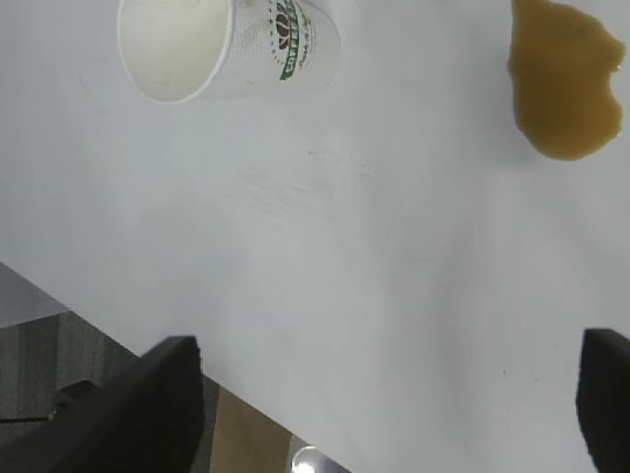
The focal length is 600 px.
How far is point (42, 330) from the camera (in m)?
1.834
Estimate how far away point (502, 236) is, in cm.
35.1
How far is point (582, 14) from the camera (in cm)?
31.6
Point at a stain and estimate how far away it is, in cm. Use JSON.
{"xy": [564, 60], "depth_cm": 32.1}
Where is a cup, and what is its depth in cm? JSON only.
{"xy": [204, 29], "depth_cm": 33.6}
